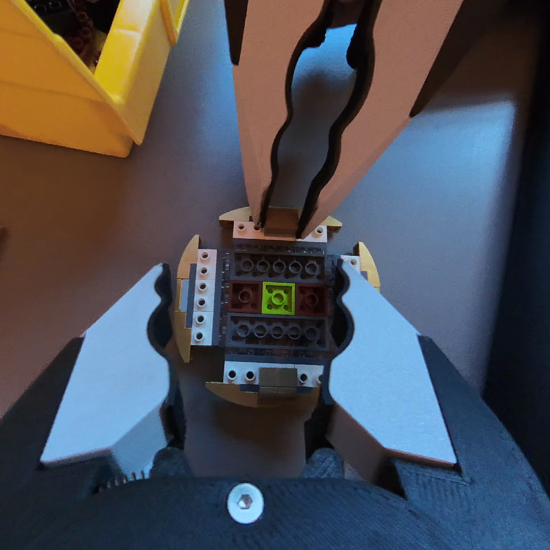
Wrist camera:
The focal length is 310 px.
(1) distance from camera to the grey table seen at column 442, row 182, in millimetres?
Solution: 186 mm
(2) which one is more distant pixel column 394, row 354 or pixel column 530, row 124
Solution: pixel column 530, row 124
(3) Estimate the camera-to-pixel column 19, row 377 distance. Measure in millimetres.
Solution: 139 mm
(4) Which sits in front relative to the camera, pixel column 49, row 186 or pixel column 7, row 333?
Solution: pixel column 7, row 333
